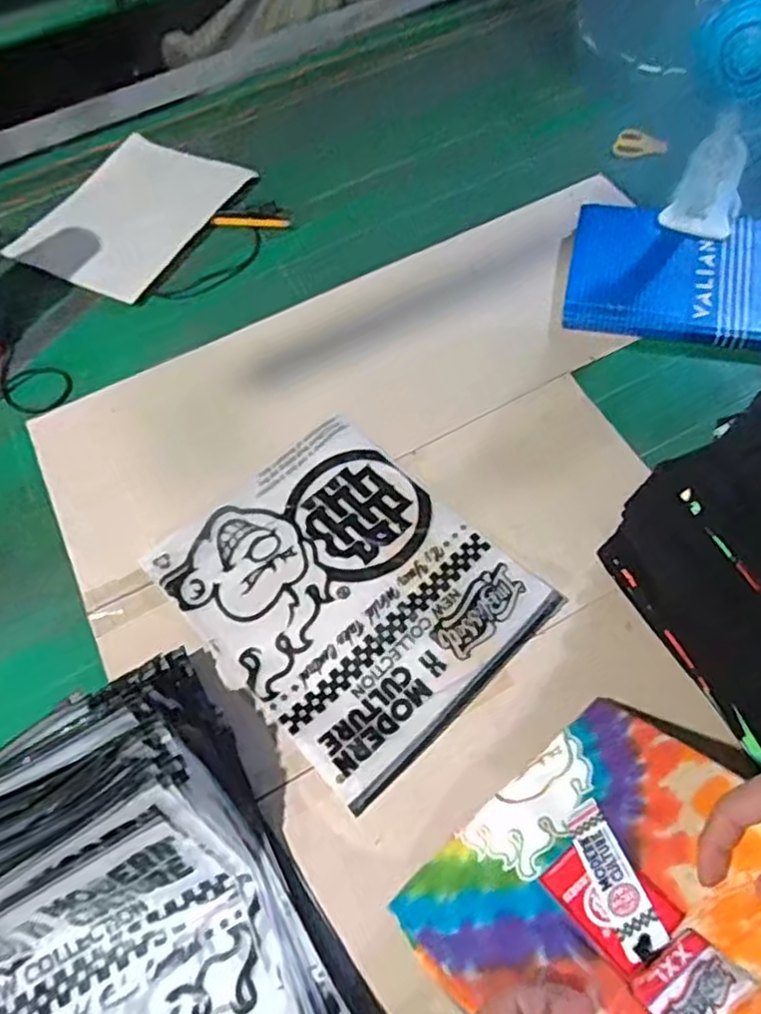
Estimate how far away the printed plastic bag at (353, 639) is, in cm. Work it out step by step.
Edges: (253, 476), (472, 701)
Physical span across the view ≈ 28.7 cm
Span in pixels = √((472 - 253)² + (701 - 476)²) = 314 px
Focal length ≈ 690 px
Depth = focal length × physical span / span in pixels = 690 × 28.7 / 314 = 63.1 cm
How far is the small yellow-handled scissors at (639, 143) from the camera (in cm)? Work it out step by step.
Edges: (611, 146), (668, 146)
Physical span across the view ≈ 7.5 cm
Span in pixels = 668 - 611 = 57 px
Depth = focal length × physical span / span in pixels = 690 × 7.5 / 57 = 90.8 cm
